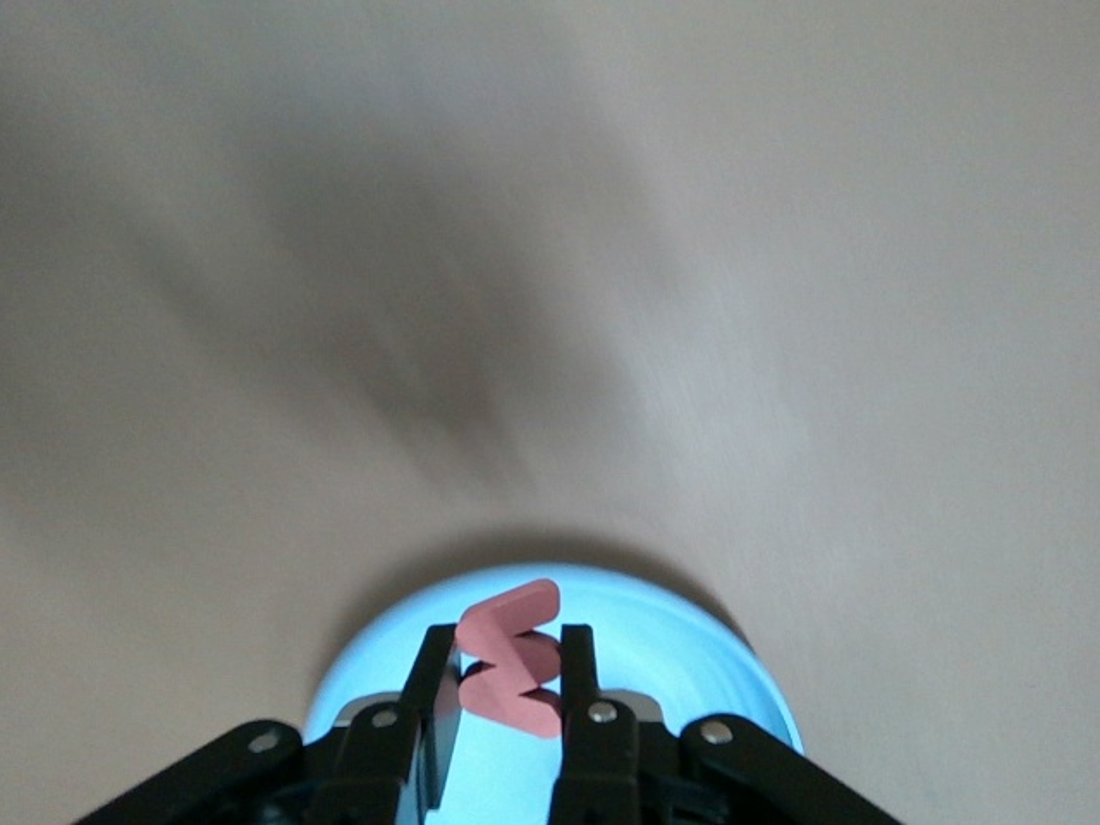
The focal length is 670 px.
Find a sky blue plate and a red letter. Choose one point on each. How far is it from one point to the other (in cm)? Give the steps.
Sky blue plate: at (686, 643), depth ≈ 25.5 cm
Red letter: at (514, 676), depth ≈ 14.5 cm
Offset across the image ≈ 6.7 cm
Depth offset = 25.5 - 14.5 = 11.0 cm
Total distance = sqrt(offset across the image^2 + depth offset^2) = sqrt(6.7^2 + 11.0^2) = 12.9 cm
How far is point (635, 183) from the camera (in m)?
0.231
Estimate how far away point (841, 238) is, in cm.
23.3
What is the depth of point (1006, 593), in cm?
26.0
